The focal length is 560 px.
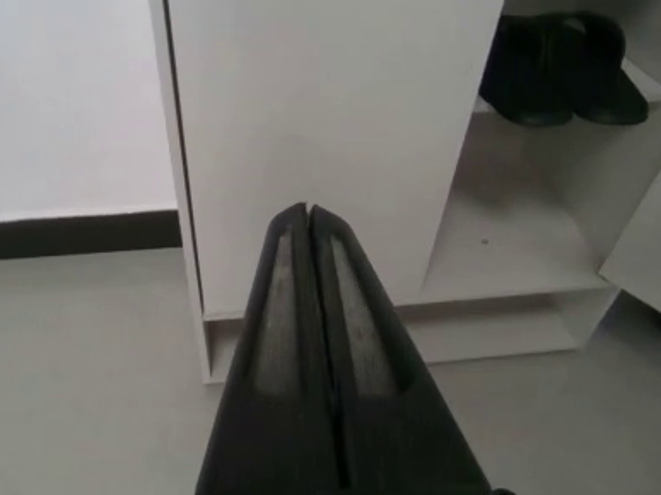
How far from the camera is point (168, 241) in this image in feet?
2.532

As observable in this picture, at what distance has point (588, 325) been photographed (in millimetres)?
726

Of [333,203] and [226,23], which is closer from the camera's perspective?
[226,23]

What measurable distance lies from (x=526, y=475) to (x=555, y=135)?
0.404 metres

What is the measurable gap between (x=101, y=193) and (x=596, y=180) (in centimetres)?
60.1

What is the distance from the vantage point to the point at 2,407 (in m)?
0.601

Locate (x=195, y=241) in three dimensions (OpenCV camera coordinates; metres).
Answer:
(-0.120, -0.006, 0.481)

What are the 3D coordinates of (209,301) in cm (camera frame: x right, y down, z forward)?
(-12.1, 5.3, 53.9)

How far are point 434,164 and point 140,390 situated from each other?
0.423 meters

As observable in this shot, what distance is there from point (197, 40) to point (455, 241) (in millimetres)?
402

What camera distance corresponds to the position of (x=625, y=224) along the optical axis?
0.614 m

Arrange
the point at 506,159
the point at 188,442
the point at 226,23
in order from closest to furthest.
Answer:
1. the point at 226,23
2. the point at 188,442
3. the point at 506,159

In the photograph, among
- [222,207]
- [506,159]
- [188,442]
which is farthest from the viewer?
[506,159]

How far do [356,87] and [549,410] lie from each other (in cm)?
47.9

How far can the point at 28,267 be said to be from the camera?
72.6cm

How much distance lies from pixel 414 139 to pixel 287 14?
148mm

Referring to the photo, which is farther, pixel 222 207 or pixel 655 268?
pixel 655 268

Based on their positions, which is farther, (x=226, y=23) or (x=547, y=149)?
(x=547, y=149)

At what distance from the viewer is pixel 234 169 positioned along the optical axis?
439mm

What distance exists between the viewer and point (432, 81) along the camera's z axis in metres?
0.426

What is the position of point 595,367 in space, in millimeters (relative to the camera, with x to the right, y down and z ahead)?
(328, 151, 737)

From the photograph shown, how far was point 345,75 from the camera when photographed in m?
0.406

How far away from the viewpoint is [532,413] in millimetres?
685
